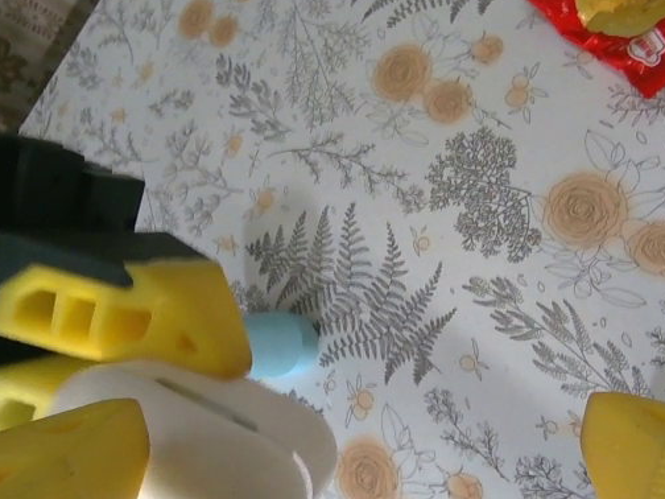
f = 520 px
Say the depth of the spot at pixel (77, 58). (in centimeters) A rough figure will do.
52
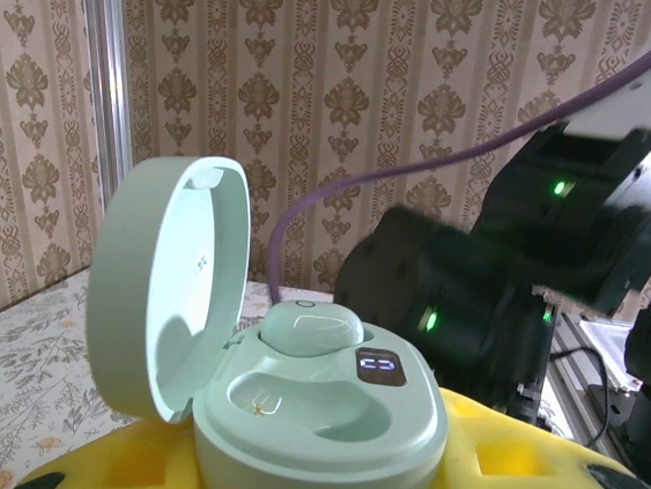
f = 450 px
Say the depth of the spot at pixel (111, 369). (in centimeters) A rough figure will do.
7
